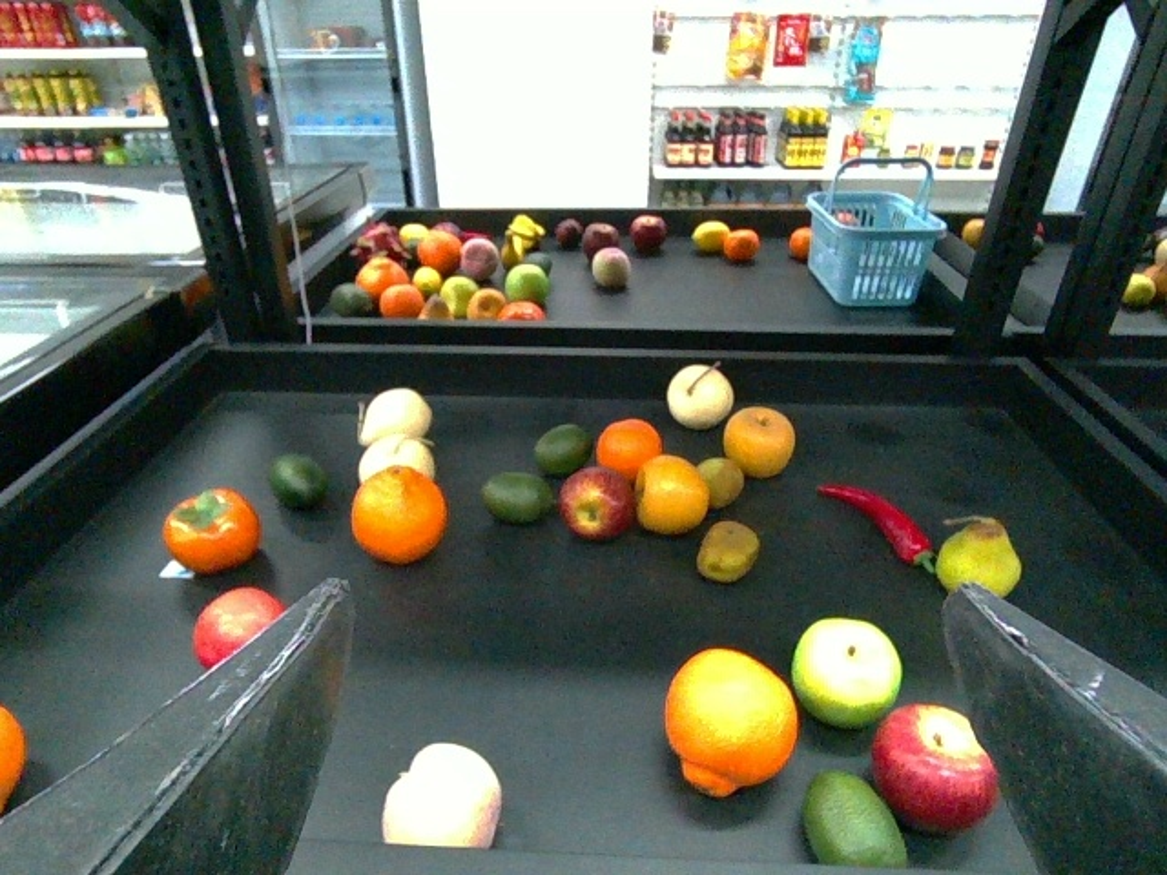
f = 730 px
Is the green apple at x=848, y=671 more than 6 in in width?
no
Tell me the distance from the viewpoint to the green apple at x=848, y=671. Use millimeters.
563 mm
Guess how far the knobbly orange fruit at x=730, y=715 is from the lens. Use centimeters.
50.3 cm
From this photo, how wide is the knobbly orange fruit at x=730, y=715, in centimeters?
9.5 cm
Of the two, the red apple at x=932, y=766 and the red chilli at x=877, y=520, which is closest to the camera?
the red apple
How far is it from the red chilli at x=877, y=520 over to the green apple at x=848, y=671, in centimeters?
27.5 cm
